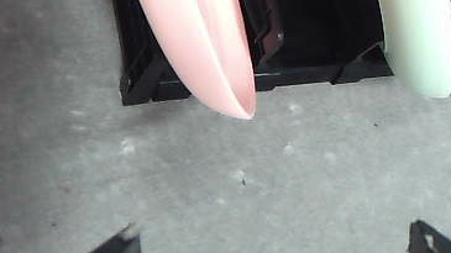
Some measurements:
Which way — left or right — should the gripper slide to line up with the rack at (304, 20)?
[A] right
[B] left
A
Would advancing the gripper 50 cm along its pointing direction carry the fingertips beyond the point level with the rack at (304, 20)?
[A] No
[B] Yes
B
